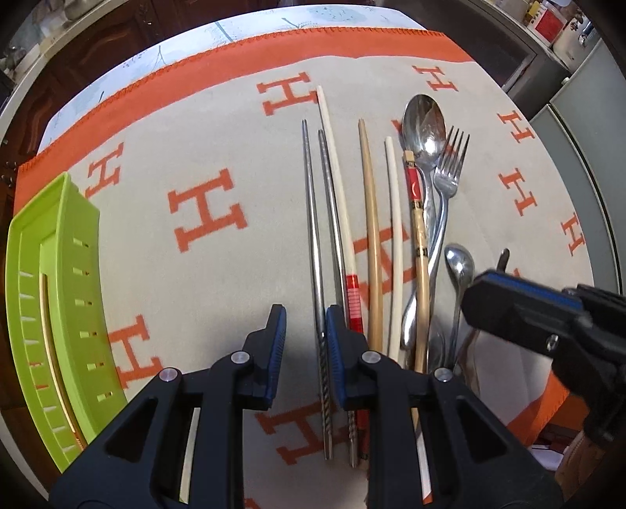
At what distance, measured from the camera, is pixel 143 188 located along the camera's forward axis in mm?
142

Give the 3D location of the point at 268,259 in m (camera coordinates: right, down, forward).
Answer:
(-0.022, 0.007, 0.134)

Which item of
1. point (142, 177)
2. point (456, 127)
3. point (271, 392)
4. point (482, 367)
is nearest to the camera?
point (271, 392)

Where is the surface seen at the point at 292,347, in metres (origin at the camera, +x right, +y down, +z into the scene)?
(-0.008, 0.054, 0.123)

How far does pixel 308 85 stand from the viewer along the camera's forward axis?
0.170 metres

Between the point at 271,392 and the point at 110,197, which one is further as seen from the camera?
the point at 110,197

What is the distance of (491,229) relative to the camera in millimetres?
147

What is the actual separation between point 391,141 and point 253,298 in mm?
140

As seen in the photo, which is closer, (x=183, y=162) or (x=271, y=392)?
(x=271, y=392)

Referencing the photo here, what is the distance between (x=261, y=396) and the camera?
0.063 metres

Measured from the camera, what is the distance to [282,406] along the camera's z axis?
114 mm

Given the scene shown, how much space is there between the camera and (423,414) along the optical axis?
0.062 meters

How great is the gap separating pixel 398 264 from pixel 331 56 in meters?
0.205

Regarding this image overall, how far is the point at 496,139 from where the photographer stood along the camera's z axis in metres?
0.173

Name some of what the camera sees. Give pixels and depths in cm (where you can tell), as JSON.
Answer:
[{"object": "large spoon", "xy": [424, 125], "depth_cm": 14.5}, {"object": "fork", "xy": [449, 168], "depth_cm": 15.1}, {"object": "small metal spoon", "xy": [460, 266], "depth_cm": 13.5}, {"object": "wooden chopstick", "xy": [372, 234], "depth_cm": 13.7}, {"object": "orange-and-grey blanket", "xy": [195, 129], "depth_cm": 15.5}, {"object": "green utensil tray", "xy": [58, 294]}]

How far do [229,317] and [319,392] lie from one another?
0.066 meters

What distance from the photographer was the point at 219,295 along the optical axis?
0.128 metres

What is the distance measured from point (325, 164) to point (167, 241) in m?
0.112
